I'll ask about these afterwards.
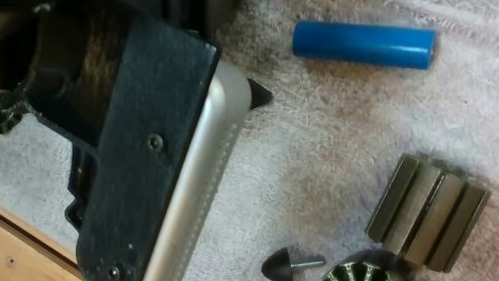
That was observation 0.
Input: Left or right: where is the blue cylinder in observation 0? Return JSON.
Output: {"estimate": "right"}
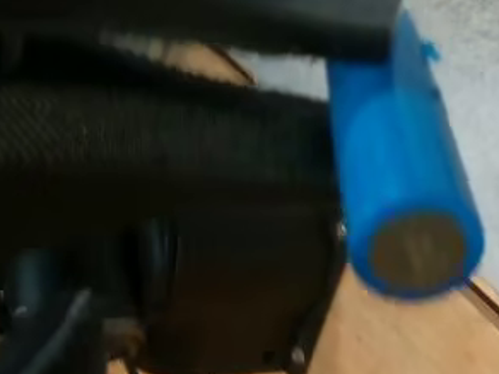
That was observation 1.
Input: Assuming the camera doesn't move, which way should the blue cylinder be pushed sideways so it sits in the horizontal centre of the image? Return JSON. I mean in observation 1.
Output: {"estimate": "left"}
